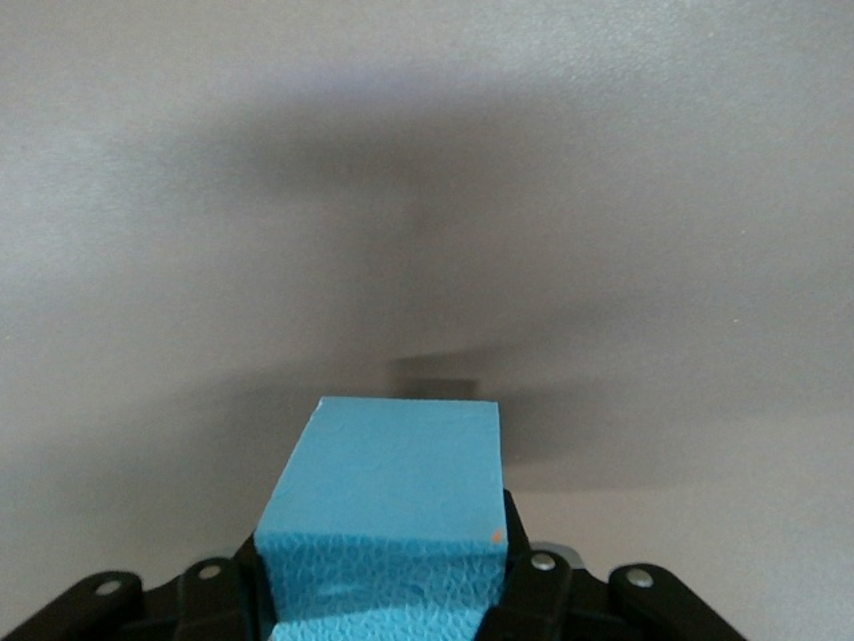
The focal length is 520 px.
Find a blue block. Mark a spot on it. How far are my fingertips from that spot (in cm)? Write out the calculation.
Where the fingertips would meet: pixel (396, 510), depth ~ 16.4 cm
Blue block: pixel (380, 537), depth ~ 11.7 cm
Ahead = object depth - fingertip depth = 11.7 - 16.4 = -4.7 cm
Right of the fingertips ~ 0.0 cm
Down from the fingertips ~ -1.1 cm
Straight-line distance = sqrt(ahead**2 + right**2 + down**2) = sqrt((-4.7)**2 + 0.0**2 + (-1.1)**2) = 4.8 cm
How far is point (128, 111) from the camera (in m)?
0.160
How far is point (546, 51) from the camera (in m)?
0.142
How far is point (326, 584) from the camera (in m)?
0.121
